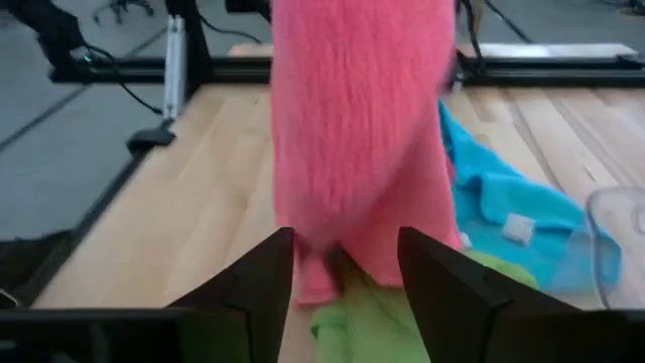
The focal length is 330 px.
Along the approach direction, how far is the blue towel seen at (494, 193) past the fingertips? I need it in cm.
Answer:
~18.0 cm
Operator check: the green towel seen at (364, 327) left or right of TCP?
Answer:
Right
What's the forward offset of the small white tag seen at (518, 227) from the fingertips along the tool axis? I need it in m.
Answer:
~0.156 m
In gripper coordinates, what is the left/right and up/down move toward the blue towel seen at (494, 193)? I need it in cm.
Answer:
Right by 14.9 cm / down by 5.7 cm
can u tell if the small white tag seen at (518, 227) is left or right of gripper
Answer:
Right
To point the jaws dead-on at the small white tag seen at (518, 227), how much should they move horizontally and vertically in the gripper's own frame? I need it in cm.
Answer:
Right by 16.2 cm / down by 7.9 cm
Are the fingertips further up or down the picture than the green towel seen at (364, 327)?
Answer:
Up
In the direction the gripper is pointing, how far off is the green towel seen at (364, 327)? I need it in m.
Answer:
~0.064 m
